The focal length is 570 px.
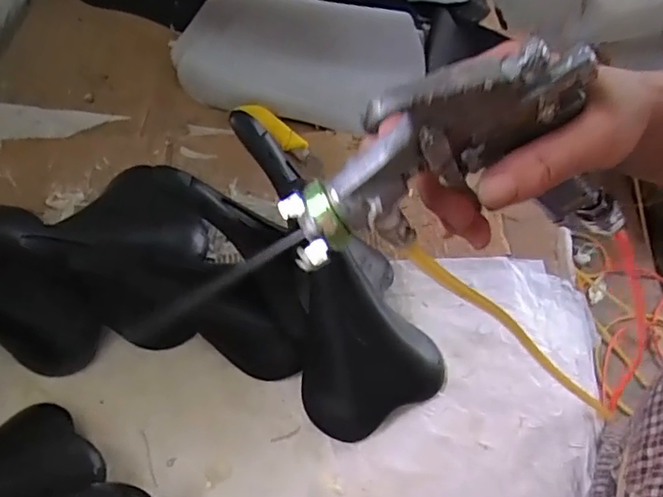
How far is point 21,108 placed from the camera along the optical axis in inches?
31.35

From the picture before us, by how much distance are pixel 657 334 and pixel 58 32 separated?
1.507 m

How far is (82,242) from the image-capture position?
1.835 ft

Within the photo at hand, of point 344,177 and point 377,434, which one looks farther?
point 377,434

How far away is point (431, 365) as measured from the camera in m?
0.608

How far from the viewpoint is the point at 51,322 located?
0.572 meters

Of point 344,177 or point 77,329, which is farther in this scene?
point 77,329

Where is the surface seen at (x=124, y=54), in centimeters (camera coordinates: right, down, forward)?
(-30.9, -29.1, 85.7)

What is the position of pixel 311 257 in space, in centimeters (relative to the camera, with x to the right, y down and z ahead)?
(-0.9, 0.4, 25.5)

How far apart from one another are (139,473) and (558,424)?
423 mm

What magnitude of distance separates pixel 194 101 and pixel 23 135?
0.749 feet

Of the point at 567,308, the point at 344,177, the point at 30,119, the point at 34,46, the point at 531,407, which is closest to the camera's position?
the point at 344,177

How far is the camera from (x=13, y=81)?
82.5 centimetres

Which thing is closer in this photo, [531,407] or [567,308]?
[531,407]

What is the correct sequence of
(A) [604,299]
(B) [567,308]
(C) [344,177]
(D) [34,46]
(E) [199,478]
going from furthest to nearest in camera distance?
(A) [604,299] > (D) [34,46] > (B) [567,308] > (E) [199,478] > (C) [344,177]

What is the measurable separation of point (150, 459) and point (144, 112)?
1.543ft

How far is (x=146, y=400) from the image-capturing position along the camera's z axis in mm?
580

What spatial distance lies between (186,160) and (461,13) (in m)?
0.565

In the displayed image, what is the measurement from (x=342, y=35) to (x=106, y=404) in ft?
1.990

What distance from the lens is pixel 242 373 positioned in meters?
0.595

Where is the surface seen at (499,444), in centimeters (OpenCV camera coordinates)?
(17.0, 19.7, 57.2)

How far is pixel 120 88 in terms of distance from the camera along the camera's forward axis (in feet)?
2.701

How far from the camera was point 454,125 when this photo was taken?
22.5 centimetres
